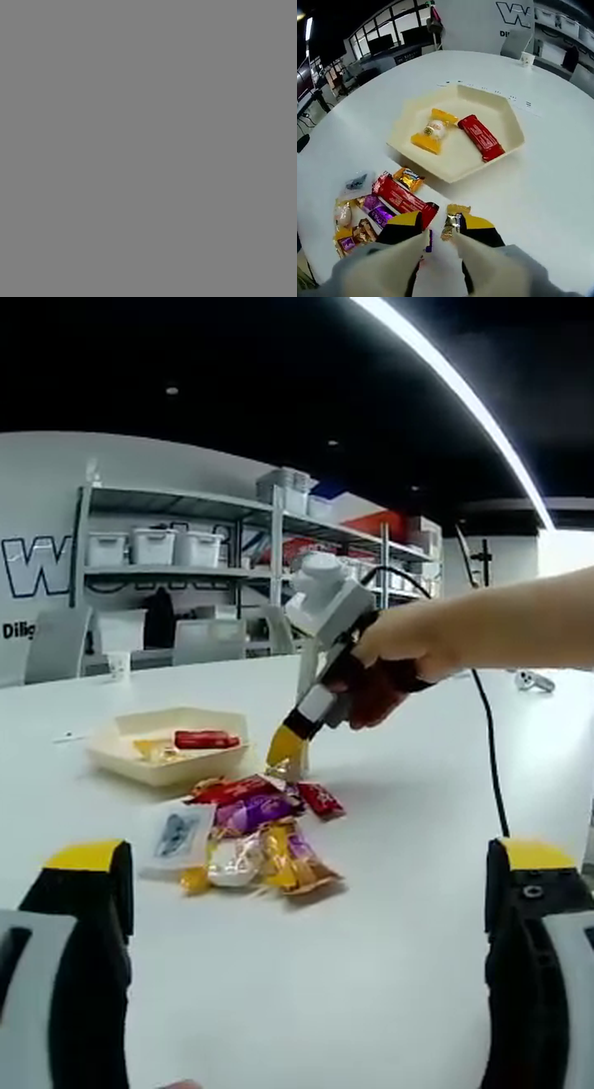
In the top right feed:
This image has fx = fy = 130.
Not the pixel distance, the real one: how far is point [523, 241] from the tray located at [505, 106]?
Answer:
about 21.7 centimeters
What's the camera's distance to the tray located at [505, 106]?
Answer:
about 21.4 centimeters
From where this photo was taken, how far away is point [523, 241]?
Answer:
about 10.1 centimeters
How far away from the viewer does point [400, 62] sit?
Answer:
about 163.7 centimeters
